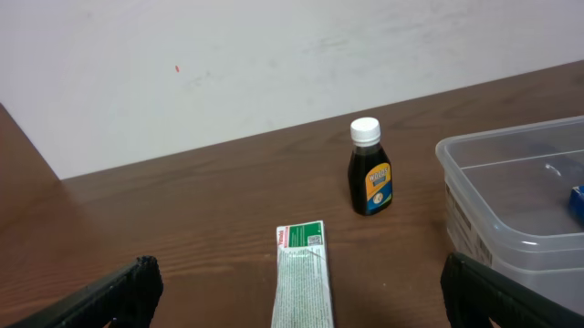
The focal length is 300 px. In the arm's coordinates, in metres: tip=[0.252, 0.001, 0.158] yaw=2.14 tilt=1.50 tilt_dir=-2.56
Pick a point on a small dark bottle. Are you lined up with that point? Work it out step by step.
Small dark bottle: at (370, 173)
Going straight down, the gripper lands: below the image
Offset right in the image ≈ 0.063 m
Offset up in the image ≈ 0.206 m
Image right, in the arm's axes = (cos(yaw), sin(yaw)) = (cos(2.14), sin(2.14)) = (-0.539, 0.842)
Image up, in the arm's axes = (-sin(yaw), cos(yaw)) = (-0.842, -0.539)
Move = offset right · image right + offset up · image up = 0.063 · (-0.539, 0.842) + 0.206 · (-0.842, -0.539) = (-0.207, -0.058) m
Goal = tip + move = (0.252, 0.001) + (-0.207, -0.058) = (0.045, -0.057) m
Length of the move = √((-0.207)² + (-0.058)²) = 0.215 m
Lined up (within 0.02 m)? 0.215 ≥ 0.02, so no
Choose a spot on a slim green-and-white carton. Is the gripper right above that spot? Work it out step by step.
Slim green-and-white carton: at (303, 272)
Going straight down, the gripper lands: below the image
Offset right in the image ≈ -0.019 m
Offset up in the image ≈ 0.114 m
Image right, in the arm's axes = (cos(yaw), sin(yaw)) = (cos(2.14), sin(2.14)) = (-0.539, 0.842)
Image up, in the arm's axes = (-sin(yaw), cos(yaw)) = (-0.842, -0.539)
Move = offset right · image right + offset up · image up = -0.019 · (-0.539, 0.842) + 0.114 · (-0.842, -0.539) = (-0.086, -0.077) m
Goal = tip + move = (0.252, 0.001) + (-0.086, -0.077) = (0.166, -0.076) m
Length of the move = √((-0.086)² + (-0.077)²) = 0.115 m
Lined up (within 0.02 m)? 0.115 ≥ 0.02, so no
